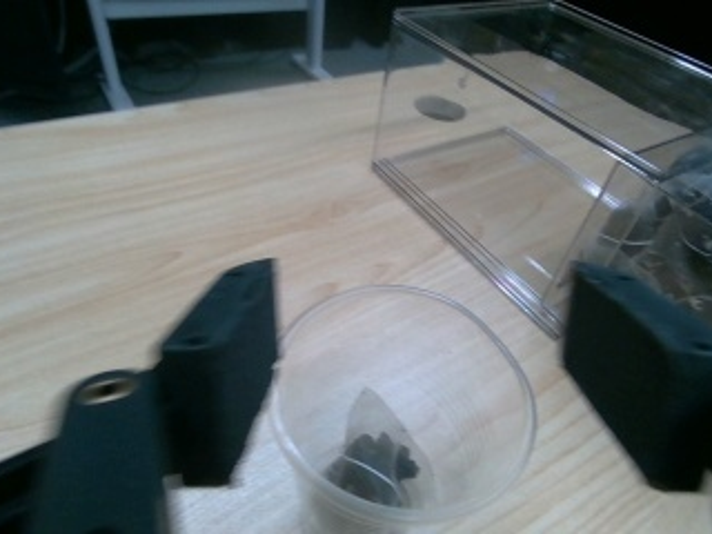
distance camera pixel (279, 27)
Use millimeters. 2008 mm
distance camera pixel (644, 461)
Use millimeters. 73 mm
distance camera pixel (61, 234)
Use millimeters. 279 mm
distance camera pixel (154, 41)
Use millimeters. 1868 mm
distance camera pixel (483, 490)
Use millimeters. 113 mm
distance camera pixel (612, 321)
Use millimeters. 82 mm
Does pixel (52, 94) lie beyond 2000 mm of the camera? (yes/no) no
